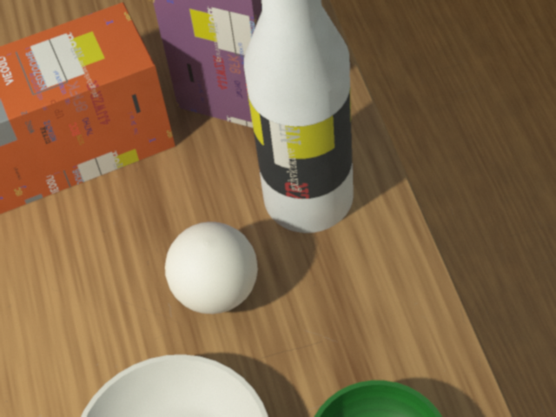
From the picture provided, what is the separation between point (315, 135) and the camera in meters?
0.651

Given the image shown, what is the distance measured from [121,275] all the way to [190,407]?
10.8 centimetres

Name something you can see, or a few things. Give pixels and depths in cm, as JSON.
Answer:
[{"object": "ball", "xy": [211, 268], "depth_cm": 66.7}]

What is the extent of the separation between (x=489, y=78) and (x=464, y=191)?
0.240 m

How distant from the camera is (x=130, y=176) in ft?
2.535

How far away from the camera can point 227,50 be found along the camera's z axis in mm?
725

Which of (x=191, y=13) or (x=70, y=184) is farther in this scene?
(x=70, y=184)

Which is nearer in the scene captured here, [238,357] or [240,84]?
[238,357]

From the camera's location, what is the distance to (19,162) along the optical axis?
0.730 m

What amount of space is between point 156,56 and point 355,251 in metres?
0.223

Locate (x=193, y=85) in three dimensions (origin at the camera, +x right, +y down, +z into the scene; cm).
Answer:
(-5.8, -8.4, 77.2)

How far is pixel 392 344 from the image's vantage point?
689 mm

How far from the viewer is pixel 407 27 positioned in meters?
2.014

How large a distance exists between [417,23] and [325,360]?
4.642 ft

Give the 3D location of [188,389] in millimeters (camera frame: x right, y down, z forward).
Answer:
(-53, 108, 671)

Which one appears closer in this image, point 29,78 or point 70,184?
point 29,78

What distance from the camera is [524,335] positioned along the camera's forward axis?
1.667 metres

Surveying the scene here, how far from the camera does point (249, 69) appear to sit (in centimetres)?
63.0
